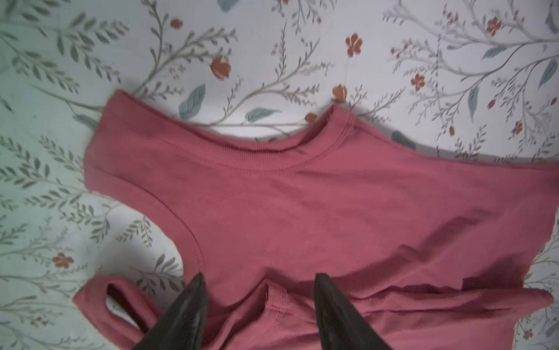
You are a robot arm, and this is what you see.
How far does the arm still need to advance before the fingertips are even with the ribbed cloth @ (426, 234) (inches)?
About 4.0 inches.
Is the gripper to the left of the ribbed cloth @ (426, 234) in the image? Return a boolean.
True
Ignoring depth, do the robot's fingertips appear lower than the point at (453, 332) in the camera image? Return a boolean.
False.
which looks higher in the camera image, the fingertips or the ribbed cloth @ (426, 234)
The ribbed cloth @ (426, 234).
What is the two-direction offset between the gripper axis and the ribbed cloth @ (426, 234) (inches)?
Right 7.2 inches; down 2.6 inches.
